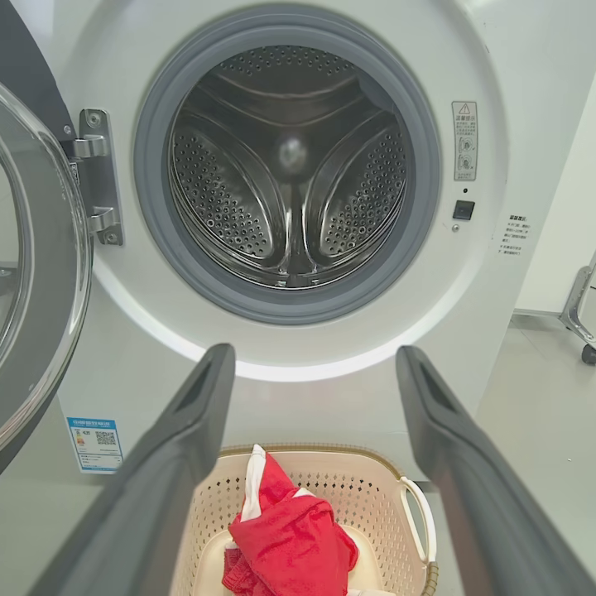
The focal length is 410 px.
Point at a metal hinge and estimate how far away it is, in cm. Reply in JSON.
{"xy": [92, 164], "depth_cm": 39.7}
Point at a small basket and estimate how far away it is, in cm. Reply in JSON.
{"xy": [349, 477], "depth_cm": 53.0}
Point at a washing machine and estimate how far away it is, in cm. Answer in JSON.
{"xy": [261, 170], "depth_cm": 72.0}
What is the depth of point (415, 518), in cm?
45.6
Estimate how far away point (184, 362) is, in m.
0.492
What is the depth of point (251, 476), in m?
0.473
